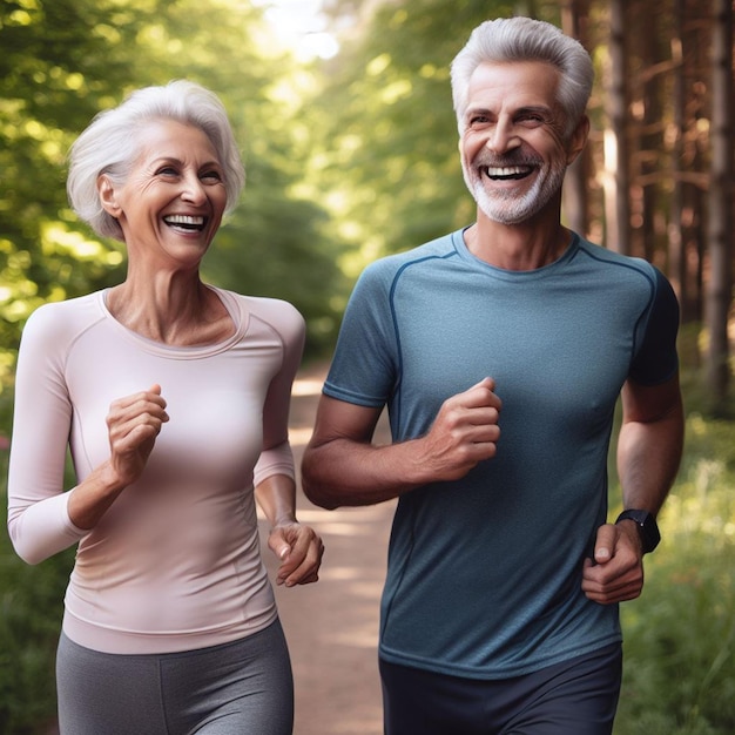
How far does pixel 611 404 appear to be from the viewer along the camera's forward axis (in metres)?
2.72

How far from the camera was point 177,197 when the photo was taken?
2.51 metres

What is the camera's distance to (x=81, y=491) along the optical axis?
2.28m

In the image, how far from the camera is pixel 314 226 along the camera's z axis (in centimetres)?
2675

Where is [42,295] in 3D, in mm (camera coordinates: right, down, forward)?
(-2219, -494, 7332)

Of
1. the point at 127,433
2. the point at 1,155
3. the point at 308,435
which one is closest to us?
the point at 127,433

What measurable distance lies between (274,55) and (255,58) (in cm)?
445

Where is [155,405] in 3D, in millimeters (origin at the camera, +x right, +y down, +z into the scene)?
(-435, 78, 2203)

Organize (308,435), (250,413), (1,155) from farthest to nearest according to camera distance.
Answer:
(308,435) > (1,155) > (250,413)

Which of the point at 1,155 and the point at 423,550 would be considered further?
the point at 1,155

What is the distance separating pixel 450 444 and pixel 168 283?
787mm

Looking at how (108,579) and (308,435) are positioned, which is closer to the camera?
(108,579)

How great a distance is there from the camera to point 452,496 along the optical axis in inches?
106

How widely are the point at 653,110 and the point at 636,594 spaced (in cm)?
1291

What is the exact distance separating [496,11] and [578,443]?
8.13 meters

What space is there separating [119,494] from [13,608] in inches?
135

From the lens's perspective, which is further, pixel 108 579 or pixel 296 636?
pixel 296 636

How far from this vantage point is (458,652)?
267 cm

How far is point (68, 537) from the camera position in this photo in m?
2.35

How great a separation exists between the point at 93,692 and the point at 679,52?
11579 millimetres

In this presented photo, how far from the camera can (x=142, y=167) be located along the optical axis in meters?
2.53

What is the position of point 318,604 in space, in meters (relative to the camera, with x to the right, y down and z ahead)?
(-0.36, 1.74, 7.89)

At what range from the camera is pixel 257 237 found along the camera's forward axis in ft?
79.7
